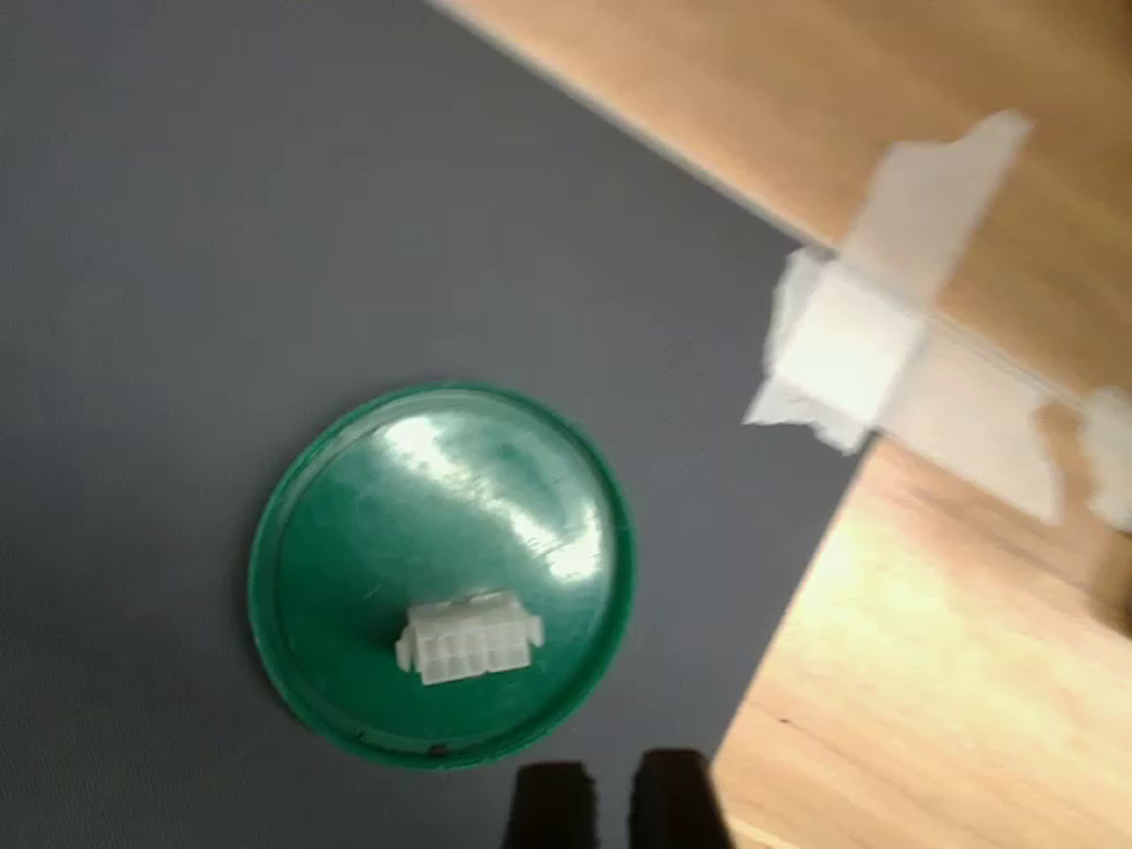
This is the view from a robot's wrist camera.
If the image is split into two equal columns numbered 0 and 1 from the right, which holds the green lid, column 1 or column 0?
column 1
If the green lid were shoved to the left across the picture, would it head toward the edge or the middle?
the edge
